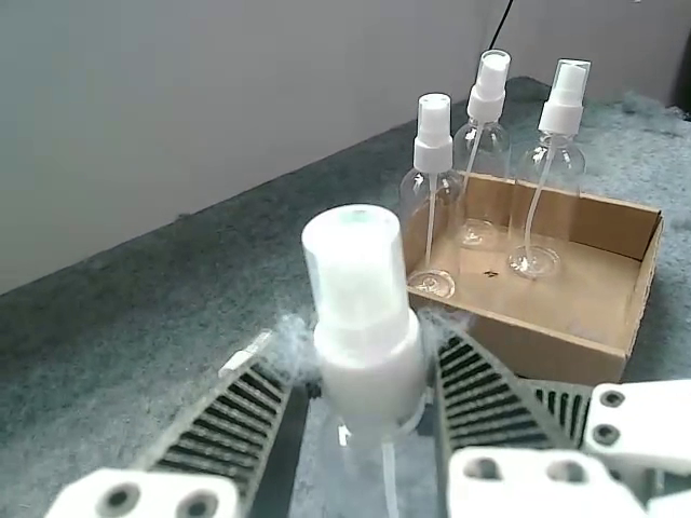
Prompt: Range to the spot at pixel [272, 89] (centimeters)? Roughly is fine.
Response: 46 cm

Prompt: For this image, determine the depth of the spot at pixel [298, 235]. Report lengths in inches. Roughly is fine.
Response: 17 in

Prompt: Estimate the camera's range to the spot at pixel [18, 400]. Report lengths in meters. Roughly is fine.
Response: 0.31 m

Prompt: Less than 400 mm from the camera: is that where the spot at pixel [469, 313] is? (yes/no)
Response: yes

